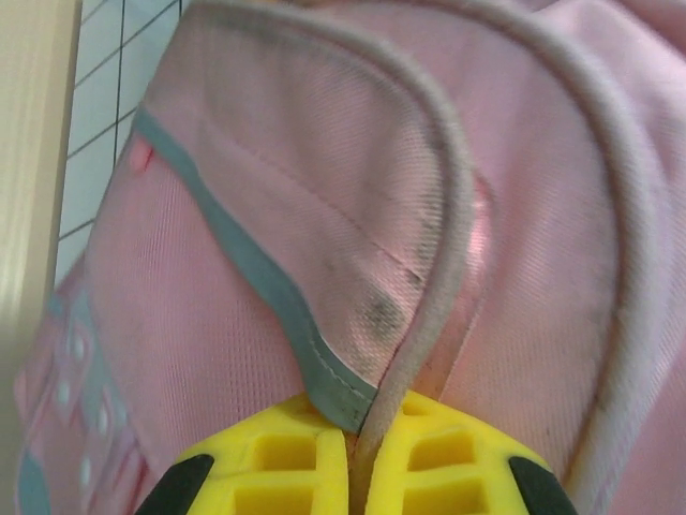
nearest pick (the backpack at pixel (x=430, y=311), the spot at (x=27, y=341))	The backpack at pixel (x=430, y=311).
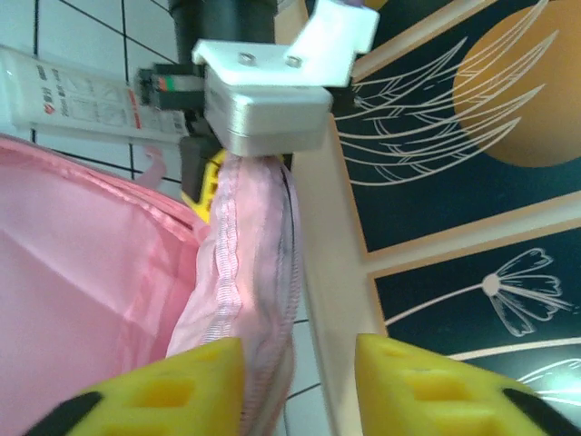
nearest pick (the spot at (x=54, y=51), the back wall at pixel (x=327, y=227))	The spot at (x=54, y=51).
